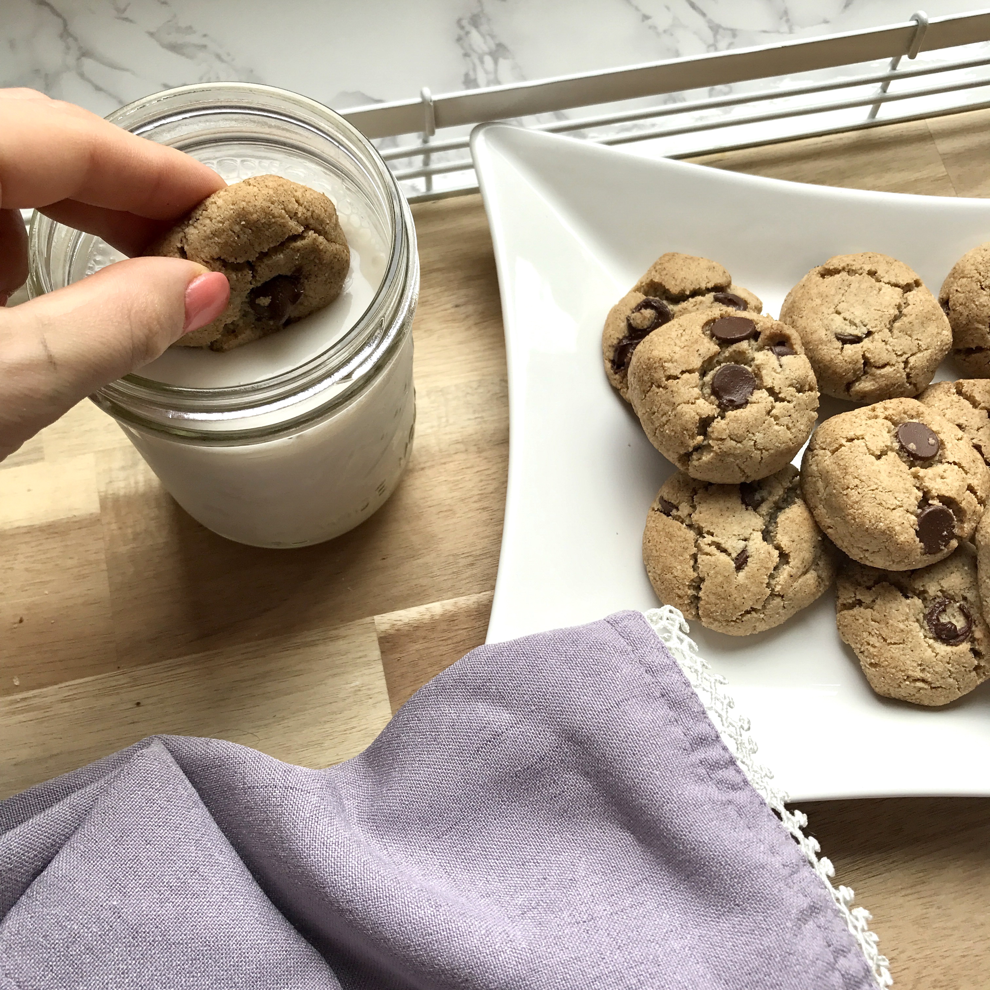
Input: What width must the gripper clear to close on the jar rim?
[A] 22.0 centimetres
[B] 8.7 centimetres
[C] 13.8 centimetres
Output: [B]
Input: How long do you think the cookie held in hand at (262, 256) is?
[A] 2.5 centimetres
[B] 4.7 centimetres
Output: [B]
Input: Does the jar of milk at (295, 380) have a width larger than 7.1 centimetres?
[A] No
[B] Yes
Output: [B]
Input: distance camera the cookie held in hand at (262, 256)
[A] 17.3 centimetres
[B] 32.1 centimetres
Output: [B]
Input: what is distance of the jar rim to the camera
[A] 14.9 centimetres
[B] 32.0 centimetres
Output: [B]
